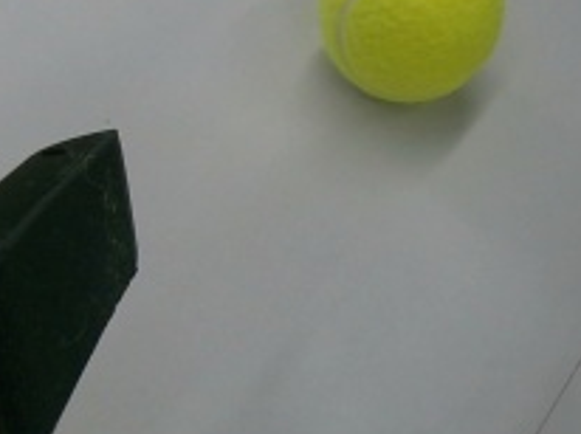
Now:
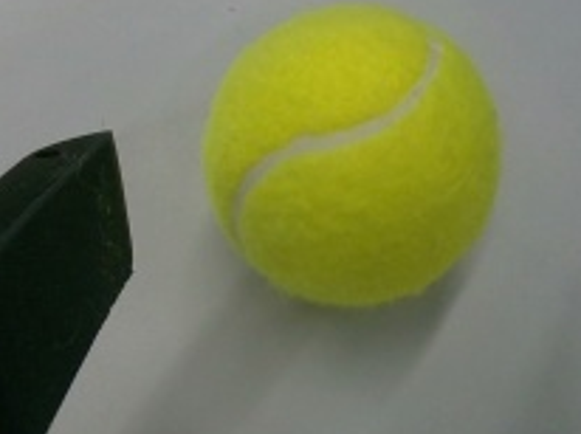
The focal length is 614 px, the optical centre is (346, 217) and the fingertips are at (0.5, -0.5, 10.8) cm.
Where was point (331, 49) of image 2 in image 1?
out of view
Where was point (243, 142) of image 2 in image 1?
out of view
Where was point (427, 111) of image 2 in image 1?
out of view
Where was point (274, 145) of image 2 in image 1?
out of view
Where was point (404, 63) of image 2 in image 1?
out of view
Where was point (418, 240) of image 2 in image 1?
[453, 32]
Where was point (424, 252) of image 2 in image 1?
[456, 43]
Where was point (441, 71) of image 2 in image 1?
out of view
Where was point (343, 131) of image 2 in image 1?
out of view
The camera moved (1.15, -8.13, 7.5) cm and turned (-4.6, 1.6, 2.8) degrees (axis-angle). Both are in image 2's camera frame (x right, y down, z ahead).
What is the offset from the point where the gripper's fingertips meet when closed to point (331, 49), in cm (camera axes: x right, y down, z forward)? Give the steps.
Same point in image 1: out of view, so can't triangulate
Estimated depth ≈ 11.5 cm
Right of the camera = (x - centre x) · depth / focal length = (331 - 346) · 11.5 / 614 = -0.3 cm
Down from the camera = (y - centre y) · depth / focal length = (49 - 217) · 11.5 / 614 = -3.1 cm
Offset = (right, down, depth) - fingertips = (-0.3, -3.1, 11.5) - (0.5, -0.5, 10.8) = (-0.8, -2.6, 0.7) cm
Between the fingers? no
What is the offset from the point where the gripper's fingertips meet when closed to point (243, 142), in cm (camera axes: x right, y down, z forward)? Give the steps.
Same point in image 1: out of view, so can't triangulate
Estimated depth ≈ 11.7 cm
Right of the camera = (x - centre x) · depth / focal length = (243 - 346) · 11.7 / 614 = -2.0 cm
Down from the camera = (y - centre y) · depth / focal length = (142 - 217) · 11.7 / 614 = -1.4 cm
Offset = (right, down, depth) - fingertips = (-2.0, -1.4, 11.7) - (0.5, -0.5, 10.8) = (-2.5, -0.9, 0.9) cm
Between the fingers? maybe
